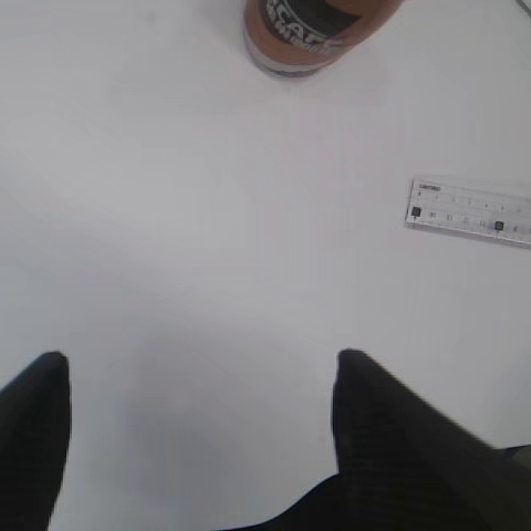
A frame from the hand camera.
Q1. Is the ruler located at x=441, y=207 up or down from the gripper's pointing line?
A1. Down

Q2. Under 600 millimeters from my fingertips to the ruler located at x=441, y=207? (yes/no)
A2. Yes

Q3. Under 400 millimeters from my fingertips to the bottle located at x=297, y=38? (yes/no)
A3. Yes

